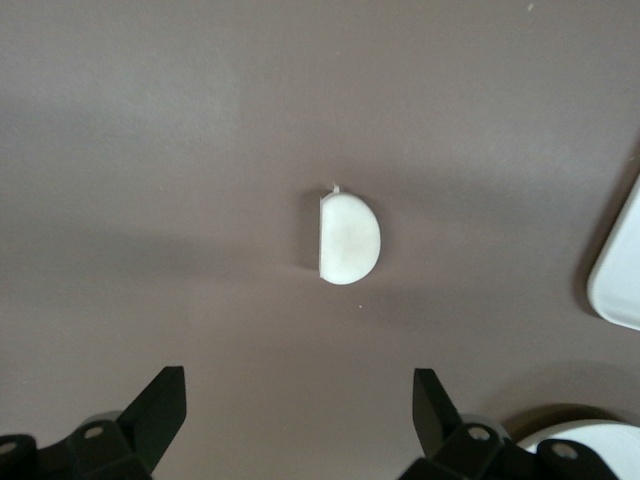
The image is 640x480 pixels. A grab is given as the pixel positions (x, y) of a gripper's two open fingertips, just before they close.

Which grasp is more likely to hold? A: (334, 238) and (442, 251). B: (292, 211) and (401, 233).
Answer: B

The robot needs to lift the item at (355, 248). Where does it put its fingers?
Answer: [[304, 232], [388, 231]]

